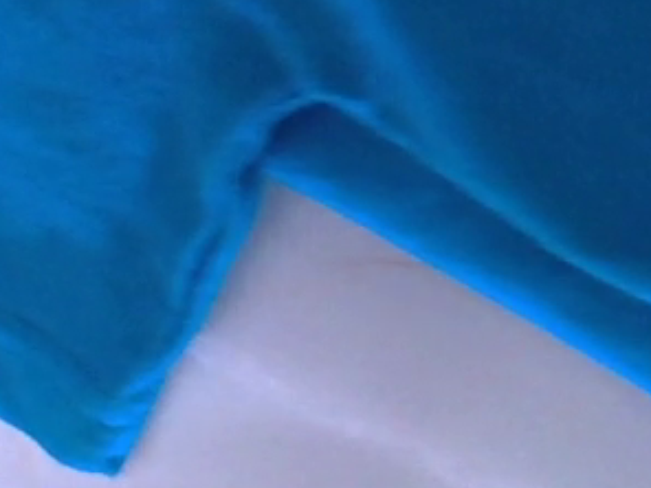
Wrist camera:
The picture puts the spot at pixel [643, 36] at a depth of 4 inches.
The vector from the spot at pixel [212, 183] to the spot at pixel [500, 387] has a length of 2 inches.
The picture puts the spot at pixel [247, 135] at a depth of 5 inches.
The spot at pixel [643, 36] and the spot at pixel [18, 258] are 4 inches apart.
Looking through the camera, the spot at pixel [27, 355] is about 5 inches away.
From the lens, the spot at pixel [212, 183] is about 5 inches away.
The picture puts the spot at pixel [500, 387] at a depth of 5 inches.
